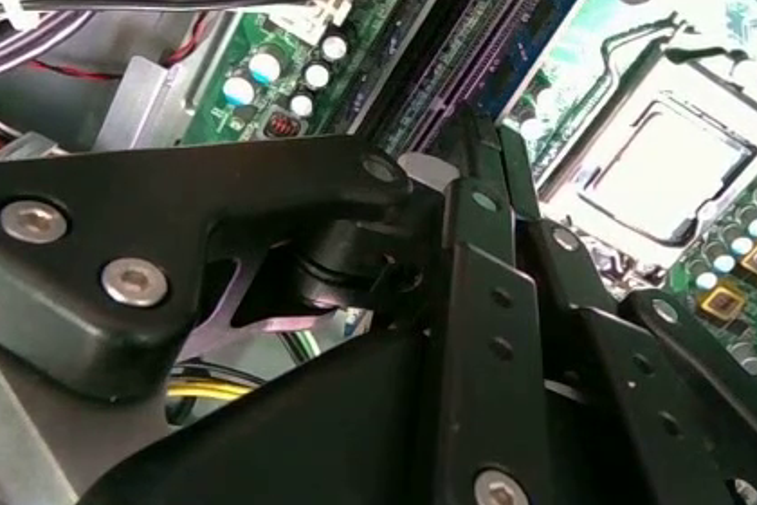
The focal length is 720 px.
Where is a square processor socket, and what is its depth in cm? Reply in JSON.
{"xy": [676, 143], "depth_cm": 19.3}
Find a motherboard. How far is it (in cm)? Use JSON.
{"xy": [738, 44], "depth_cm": 18.4}
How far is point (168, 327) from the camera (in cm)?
7.0
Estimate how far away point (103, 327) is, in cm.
6.7
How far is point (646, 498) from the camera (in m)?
0.073
